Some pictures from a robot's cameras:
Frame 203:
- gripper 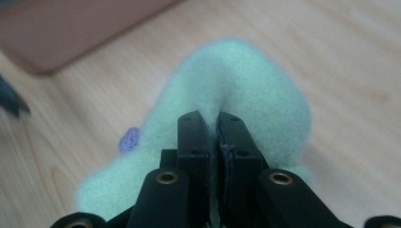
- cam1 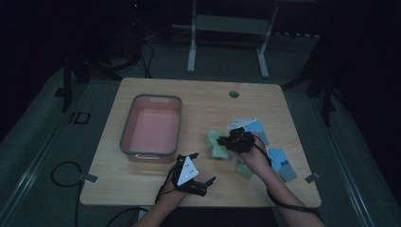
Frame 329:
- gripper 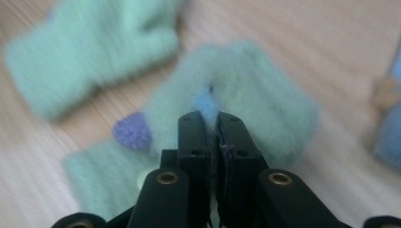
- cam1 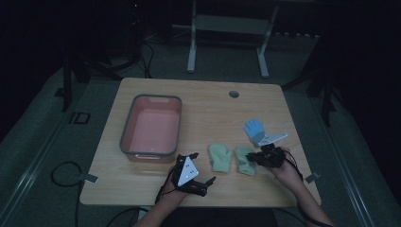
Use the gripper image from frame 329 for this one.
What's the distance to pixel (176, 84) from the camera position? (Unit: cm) 12.1
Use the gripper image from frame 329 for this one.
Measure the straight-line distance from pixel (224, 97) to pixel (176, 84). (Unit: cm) 2.2
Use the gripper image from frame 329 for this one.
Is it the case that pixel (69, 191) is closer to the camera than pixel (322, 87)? Yep
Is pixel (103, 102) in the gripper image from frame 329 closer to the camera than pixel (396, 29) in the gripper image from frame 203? Yep
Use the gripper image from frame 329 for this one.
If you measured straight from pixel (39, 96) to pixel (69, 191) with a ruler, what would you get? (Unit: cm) 5.0
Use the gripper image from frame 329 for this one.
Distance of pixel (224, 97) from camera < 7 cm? Nope
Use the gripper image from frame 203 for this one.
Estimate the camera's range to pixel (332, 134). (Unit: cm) 20.0
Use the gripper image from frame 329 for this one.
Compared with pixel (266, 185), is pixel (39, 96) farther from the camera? Yep
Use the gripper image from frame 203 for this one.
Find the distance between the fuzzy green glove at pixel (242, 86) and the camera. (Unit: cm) 9.8
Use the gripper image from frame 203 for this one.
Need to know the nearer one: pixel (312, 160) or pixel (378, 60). pixel (312, 160)
